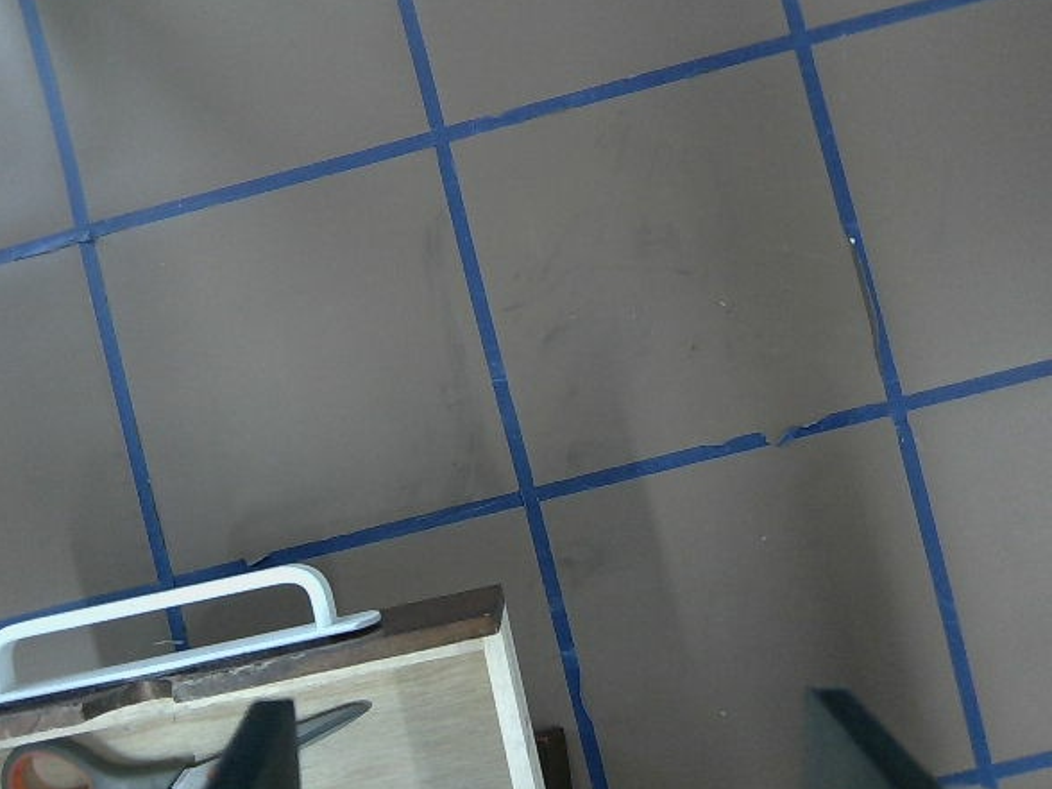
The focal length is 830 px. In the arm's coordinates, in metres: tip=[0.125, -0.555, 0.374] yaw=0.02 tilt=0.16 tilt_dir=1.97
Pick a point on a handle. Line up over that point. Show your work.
Handle: pixel (294, 575)
Where the gripper would land: (539, 527)
Offset right in the picture ≈ -0.129 m
Offset up in the picture ≈ -0.013 m
Picture right, in the arm's axes = (cos(yaw), sin(yaw)) = (cos(0.02), sin(0.02)) = (1.000, 0.020)
Picture up, in the arm's axes = (-sin(yaw), cos(yaw)) = (-0.020, 1.000)
Move = offset right × picture right + offset up × picture up = -0.129 × (1.000, 0.020) + (-0.013) × (-0.020, 1.000) = (-0.129, -0.016) m
New position = tip + move = (0.125, -0.555) + (-0.129, -0.016) = (-0.004, -0.571) m
Length of the move = √((-0.129)² + (-0.016)²) = 0.130 m
Lined up before moving (within 0.02 m)? 0.130 ≥ 0.02, so no
